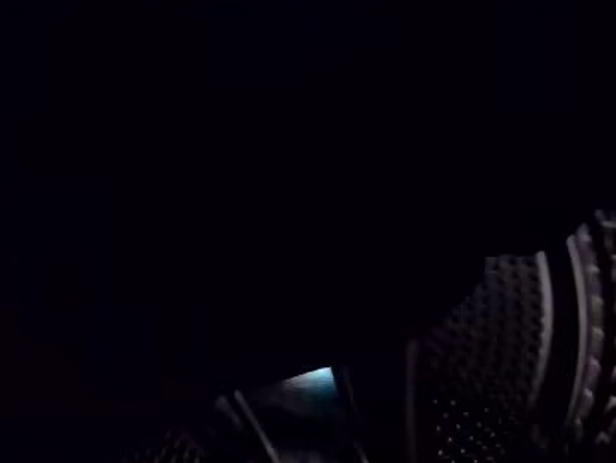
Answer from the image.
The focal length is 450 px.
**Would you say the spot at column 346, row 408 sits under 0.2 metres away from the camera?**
yep

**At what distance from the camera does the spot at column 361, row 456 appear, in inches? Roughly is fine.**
4 inches

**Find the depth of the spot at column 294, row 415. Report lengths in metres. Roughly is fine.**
0.12 metres

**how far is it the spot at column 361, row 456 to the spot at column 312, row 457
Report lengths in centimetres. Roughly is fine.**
3 centimetres

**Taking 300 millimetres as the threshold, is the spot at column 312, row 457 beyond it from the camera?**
nope

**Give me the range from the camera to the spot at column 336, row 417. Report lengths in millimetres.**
101 millimetres

